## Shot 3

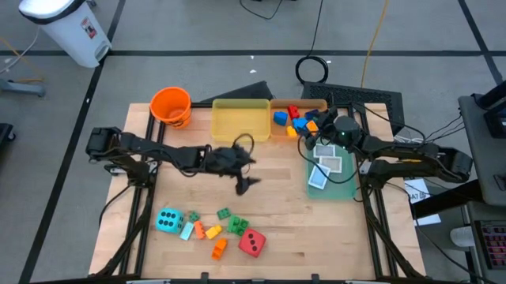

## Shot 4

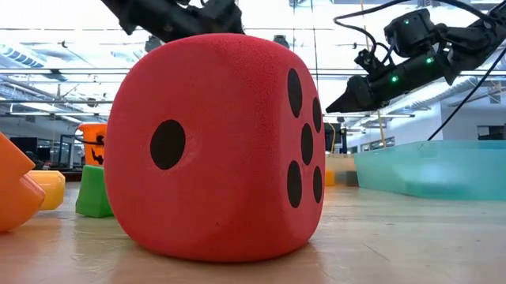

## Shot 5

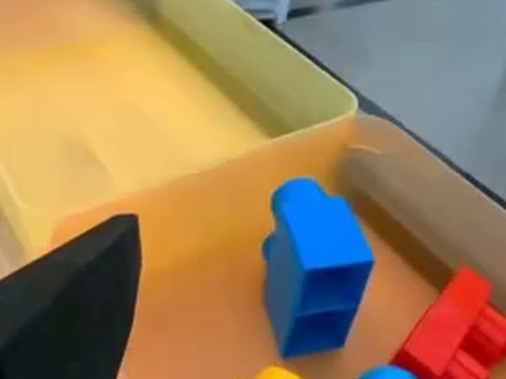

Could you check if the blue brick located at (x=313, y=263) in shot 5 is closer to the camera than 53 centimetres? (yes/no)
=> yes
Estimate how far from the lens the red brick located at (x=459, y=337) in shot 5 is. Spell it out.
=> twenty-six centimetres
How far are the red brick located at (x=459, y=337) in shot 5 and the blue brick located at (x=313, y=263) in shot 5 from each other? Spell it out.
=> eight centimetres
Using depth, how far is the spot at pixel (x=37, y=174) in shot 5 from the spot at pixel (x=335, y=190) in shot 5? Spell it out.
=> seventeen centimetres
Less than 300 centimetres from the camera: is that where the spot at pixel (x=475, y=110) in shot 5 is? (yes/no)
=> yes
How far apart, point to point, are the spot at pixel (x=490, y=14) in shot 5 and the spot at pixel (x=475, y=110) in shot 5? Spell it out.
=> ninety-three centimetres
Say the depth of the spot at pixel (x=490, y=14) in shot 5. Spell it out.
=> two hundred seventy centimetres
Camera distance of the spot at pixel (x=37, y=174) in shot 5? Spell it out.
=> thirty-five centimetres
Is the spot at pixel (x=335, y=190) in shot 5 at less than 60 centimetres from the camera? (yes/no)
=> yes
